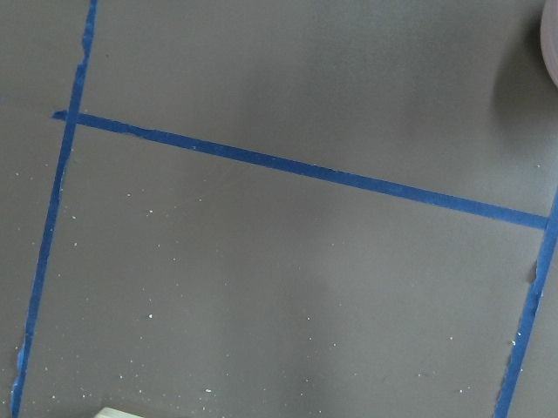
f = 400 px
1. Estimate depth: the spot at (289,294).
Roughly 33.2 centimeters.
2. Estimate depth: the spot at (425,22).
Roughly 31.1 centimeters.
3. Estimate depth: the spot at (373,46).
Roughly 31.6 centimeters.
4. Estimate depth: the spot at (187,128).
Roughly 33.7 centimeters.
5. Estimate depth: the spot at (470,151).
Roughly 31.0 centimeters.
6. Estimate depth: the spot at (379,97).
Roughly 31.7 centimeters.
